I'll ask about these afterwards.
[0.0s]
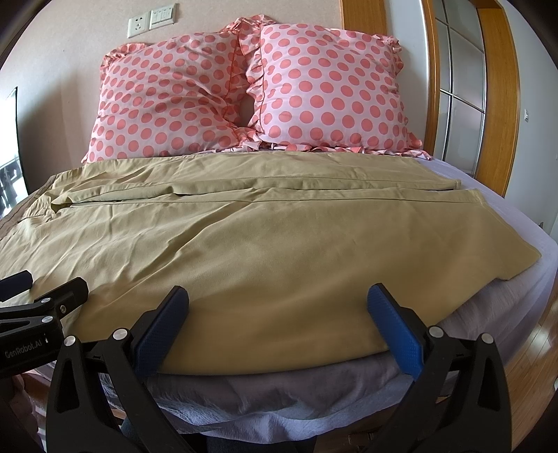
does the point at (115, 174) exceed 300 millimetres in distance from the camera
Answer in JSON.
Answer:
{"result": true}
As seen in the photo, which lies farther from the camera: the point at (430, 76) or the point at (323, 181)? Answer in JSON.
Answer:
{"result": "point at (430, 76)"}
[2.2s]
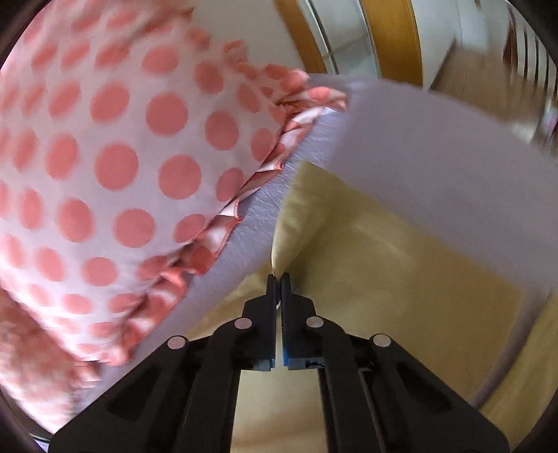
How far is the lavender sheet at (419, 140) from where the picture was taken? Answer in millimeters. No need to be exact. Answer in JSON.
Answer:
{"result_mm": 131}
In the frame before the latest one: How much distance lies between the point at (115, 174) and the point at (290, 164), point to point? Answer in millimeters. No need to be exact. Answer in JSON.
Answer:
{"result_mm": 386}
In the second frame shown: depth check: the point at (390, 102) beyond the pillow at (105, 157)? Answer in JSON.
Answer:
{"result": true}
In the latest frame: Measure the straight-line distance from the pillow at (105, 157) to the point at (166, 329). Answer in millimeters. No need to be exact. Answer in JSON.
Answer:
{"result_mm": 143}
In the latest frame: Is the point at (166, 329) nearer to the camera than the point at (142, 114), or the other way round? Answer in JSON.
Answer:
{"result": "point at (142, 114)"}
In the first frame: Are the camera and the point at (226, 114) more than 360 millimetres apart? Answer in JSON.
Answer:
{"result": true}
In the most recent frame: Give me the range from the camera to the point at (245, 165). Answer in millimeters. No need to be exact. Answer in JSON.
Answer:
{"result_mm": 171}
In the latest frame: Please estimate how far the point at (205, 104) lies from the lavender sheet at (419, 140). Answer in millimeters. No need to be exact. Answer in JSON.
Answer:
{"result_mm": 164}
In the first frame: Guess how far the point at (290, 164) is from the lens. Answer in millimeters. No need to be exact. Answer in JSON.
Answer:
{"result_mm": 305}
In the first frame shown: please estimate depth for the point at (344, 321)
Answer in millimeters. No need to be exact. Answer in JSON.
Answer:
{"result_mm": 103}
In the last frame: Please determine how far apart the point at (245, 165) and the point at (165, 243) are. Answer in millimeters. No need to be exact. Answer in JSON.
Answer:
{"result_mm": 90}
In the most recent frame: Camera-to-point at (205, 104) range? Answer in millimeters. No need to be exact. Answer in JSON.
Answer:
{"result_mm": 134}
